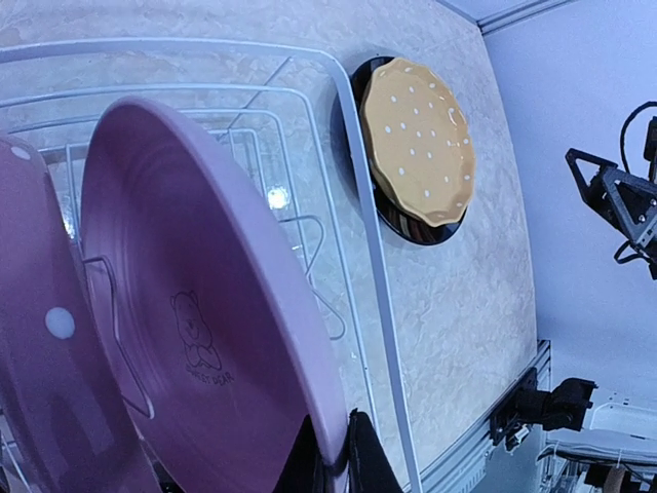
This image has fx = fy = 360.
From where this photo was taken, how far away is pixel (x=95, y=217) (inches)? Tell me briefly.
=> Roughly 6.2 inches.
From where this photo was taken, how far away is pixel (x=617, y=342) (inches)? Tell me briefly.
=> Roughly 22.6 inches.
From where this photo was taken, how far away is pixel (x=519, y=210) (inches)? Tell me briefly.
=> Roughly 24.8 inches.
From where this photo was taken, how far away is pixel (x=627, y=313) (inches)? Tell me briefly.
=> Roughly 21.8 inches.
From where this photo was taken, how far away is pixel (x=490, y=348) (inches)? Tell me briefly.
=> Roughly 20.4 inches.
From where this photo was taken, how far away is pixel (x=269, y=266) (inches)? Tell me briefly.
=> Roughly 2.8 inches.
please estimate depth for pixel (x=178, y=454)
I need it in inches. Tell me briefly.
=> Roughly 6.1 inches from the viewpoint.
